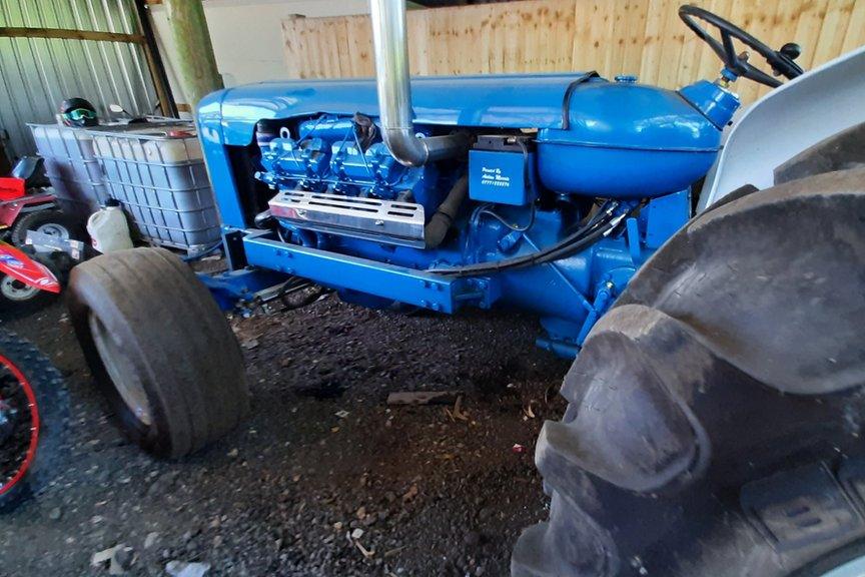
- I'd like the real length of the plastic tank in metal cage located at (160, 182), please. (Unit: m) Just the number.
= 1.22
